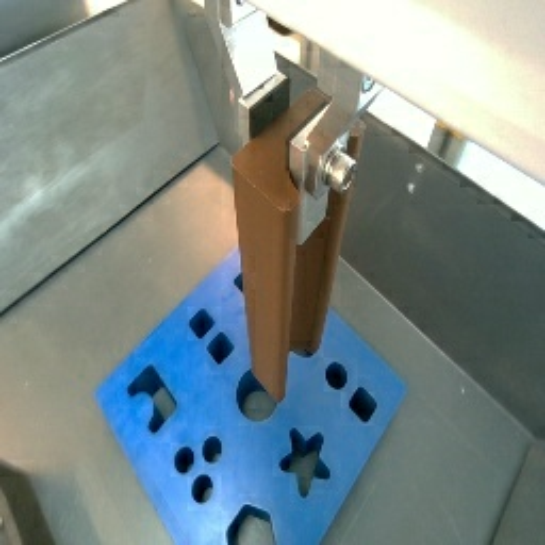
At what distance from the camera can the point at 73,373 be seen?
15.65 inches

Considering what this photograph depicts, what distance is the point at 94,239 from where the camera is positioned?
0.49m

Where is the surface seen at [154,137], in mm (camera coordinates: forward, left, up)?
(524, 177, 161)

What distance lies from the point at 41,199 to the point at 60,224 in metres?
0.03

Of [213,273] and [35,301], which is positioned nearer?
[213,273]

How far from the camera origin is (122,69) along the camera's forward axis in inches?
19.50

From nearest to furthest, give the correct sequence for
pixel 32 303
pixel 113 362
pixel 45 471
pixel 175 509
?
pixel 175 509, pixel 45 471, pixel 113 362, pixel 32 303

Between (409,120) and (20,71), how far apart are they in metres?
0.50

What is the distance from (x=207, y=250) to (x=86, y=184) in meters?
0.19

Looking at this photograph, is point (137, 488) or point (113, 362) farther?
point (113, 362)

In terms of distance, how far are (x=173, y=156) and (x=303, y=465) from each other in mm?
401

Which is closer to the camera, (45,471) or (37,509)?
(37,509)

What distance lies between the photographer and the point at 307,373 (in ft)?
1.13

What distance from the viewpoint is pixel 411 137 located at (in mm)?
366

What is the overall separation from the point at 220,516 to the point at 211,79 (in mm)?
468

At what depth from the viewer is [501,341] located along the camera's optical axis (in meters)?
0.35

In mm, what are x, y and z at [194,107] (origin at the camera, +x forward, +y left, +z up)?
(557, 120, 208)

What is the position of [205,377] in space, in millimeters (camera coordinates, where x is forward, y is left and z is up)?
(342, 63, -82)

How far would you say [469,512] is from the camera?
12.93 inches

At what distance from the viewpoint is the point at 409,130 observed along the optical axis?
374mm

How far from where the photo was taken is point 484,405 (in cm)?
37.6

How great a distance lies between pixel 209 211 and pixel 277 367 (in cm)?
34.2

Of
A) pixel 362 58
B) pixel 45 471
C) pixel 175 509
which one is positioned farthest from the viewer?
pixel 45 471
